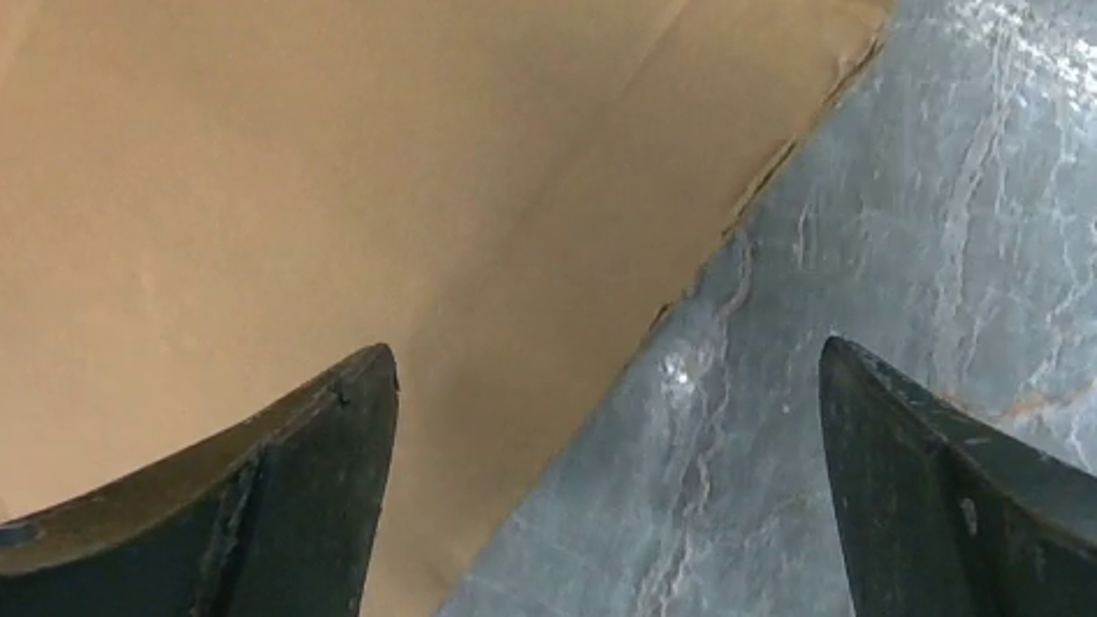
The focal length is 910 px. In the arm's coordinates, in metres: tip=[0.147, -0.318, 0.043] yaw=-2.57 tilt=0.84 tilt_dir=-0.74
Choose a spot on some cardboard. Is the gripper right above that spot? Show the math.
Cardboard: at (328, 91)
Where the gripper would land: (651, 341)
Error right in the picture: about -0.068 m
Error up in the picture: about 0.051 m
Picture right, in the arm's axes = (cos(yaw), sin(yaw)) = (cos(-2.57), sin(-2.57)) = (-0.841, -0.541)
Picture up, in the arm's axes = (-sin(yaw), cos(yaw)) = (0.541, -0.841)
Move = error right * picture right + error up * picture up = -0.068 * (-0.841, -0.541) + 0.051 * (0.541, -0.841) = (0.085, -0.006) m
Goal = tip + move = (0.147, -0.318) + (0.085, -0.006) = (0.232, -0.324) m
Distance to move = sqrt(0.085^2 + (-0.006)^2) = 0.085 m
Lined up (within 0.02 m)? 0.085 >= 0.02, so no
